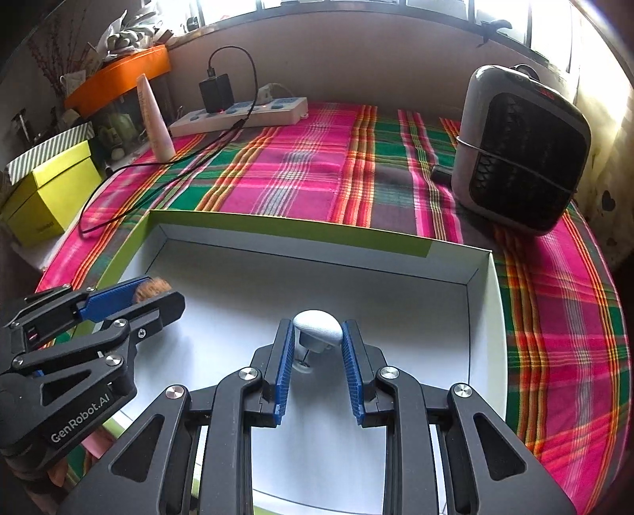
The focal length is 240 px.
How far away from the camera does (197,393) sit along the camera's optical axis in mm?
68

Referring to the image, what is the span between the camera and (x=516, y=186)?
131mm

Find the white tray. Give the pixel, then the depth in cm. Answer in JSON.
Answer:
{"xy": [481, 277], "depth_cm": 11.5}

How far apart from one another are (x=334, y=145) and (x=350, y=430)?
271 millimetres

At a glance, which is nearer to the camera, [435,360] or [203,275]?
[435,360]

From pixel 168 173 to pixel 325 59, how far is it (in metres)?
0.35

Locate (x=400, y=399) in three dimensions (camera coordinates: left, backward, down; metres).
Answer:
(-0.026, -0.062, 0.041)

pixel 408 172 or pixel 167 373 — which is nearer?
pixel 167 373

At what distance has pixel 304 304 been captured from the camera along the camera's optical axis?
0.14m

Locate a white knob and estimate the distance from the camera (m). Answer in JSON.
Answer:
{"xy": [317, 329], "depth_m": 0.106}

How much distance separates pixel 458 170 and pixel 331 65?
362 millimetres

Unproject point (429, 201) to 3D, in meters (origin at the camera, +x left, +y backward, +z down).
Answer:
(-0.099, -0.189, -0.055)

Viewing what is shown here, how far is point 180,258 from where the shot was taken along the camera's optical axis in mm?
168

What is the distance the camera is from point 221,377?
11.6 cm

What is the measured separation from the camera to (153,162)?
11.68 inches

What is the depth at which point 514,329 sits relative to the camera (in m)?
0.12

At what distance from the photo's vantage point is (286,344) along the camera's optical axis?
9.6cm

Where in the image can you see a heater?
(519, 150)

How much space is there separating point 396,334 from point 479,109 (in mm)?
161

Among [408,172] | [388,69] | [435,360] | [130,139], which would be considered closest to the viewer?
[435,360]
